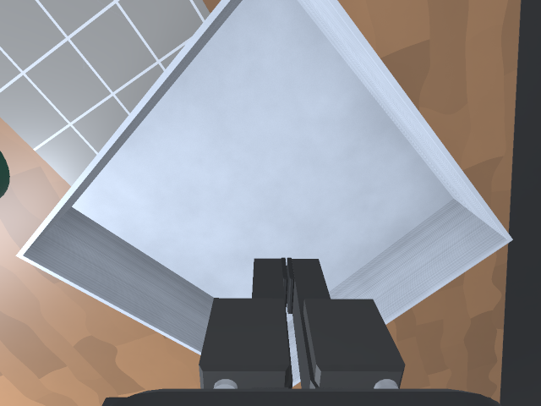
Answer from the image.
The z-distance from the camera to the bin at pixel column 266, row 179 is 12.6 in.
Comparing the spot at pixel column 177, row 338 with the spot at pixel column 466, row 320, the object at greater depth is the spot at pixel column 466, row 320.
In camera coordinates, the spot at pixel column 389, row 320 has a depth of 12.4 in.
